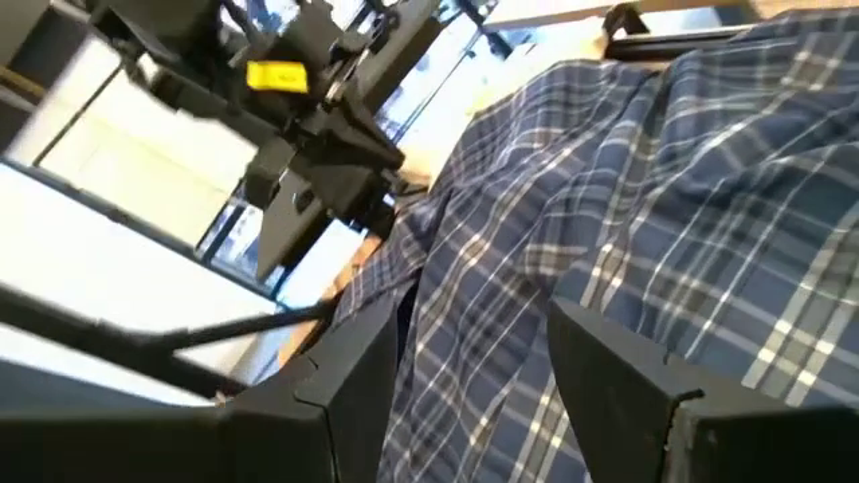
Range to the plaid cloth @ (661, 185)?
0.271 meters
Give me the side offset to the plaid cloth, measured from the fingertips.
right 0.130 meters
